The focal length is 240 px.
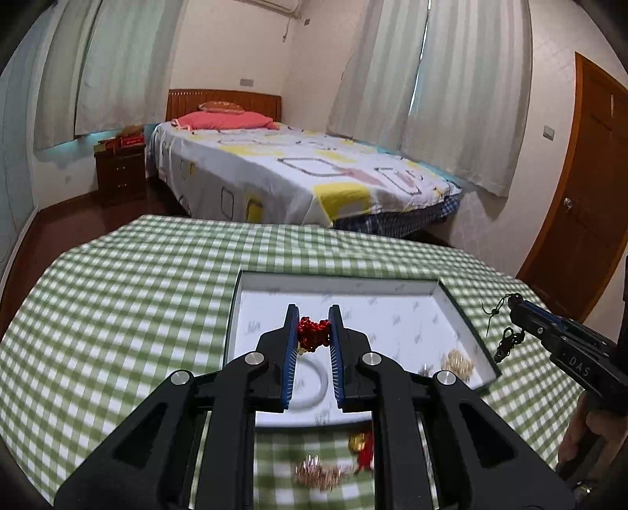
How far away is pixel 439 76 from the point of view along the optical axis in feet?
4.091

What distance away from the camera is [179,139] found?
3.939 ft

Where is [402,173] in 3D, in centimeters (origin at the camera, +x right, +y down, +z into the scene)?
(46.8, -42.2, 118.2)

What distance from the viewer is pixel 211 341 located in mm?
253

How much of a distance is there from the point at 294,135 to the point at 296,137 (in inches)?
6.85

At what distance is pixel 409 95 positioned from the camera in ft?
4.912

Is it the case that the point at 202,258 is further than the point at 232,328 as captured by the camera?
Yes

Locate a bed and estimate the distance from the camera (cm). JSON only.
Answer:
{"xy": [298, 172], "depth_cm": 68.0}

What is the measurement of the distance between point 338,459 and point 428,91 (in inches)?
79.43

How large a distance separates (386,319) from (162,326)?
30.7 centimetres

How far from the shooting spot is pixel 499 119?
1068mm

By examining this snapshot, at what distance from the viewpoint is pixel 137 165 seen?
149.2cm

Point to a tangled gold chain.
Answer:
[457,362]

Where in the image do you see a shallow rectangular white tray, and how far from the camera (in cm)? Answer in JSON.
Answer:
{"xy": [463, 314], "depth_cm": 31.5}

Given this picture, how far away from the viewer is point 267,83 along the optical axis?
2.302m

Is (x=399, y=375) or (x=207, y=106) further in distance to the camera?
(x=207, y=106)

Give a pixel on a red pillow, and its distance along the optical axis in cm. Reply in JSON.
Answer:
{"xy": [223, 119], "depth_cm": 173.3}

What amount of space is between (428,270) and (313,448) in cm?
40.1

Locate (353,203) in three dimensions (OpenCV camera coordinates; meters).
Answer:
(0.107, -0.139, 0.661)

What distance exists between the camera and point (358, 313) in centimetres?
33.6

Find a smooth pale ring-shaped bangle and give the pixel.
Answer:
(320,383)

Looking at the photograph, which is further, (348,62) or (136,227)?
(348,62)
